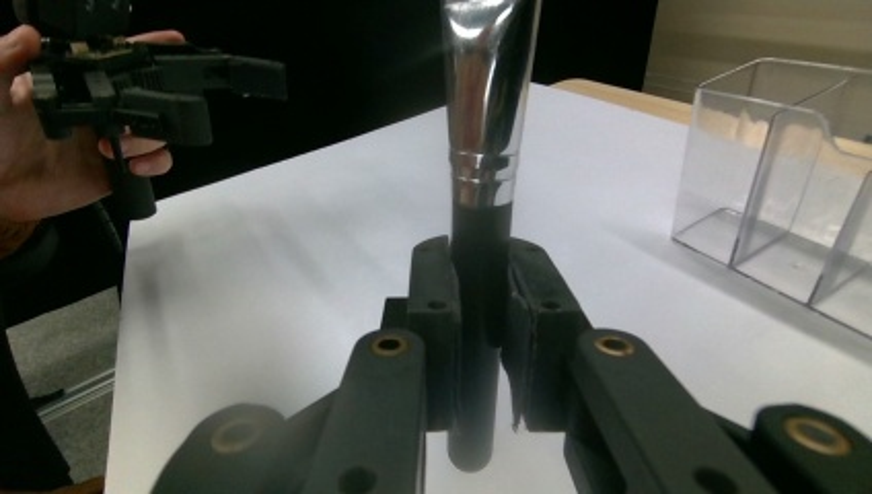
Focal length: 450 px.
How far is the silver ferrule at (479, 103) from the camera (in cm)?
6.9
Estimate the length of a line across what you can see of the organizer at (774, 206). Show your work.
Physical size ≈ 12.6 cm
Opposite edges: (772, 60), (772, 287)
Apparent size = 287 − 60 = 227 px
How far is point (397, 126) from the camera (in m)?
0.539
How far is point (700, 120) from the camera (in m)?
0.241
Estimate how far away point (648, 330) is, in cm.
23.5
